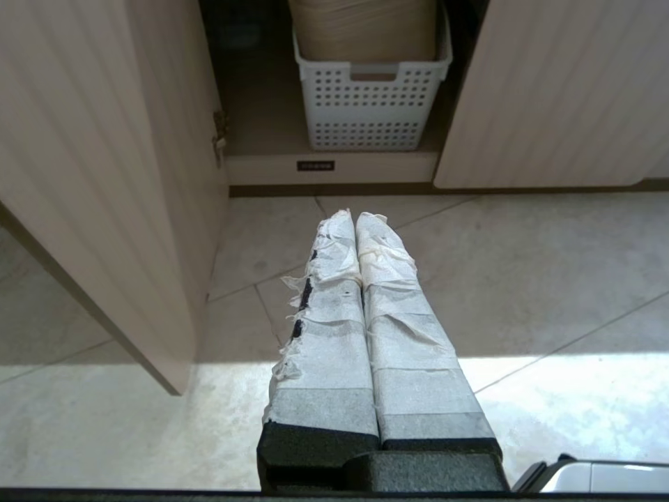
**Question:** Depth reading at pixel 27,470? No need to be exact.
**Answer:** The image puts pixel 27,470 at a depth of 0.64 m.

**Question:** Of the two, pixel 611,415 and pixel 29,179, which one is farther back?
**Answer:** Comparing pixel 29,179 and pixel 611,415, the more distant object is pixel 611,415.

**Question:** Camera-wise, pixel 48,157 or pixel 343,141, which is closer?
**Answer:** In this photo, of pixel 48,157 and pixel 343,141, the one closer to the camera is pixel 48,157.

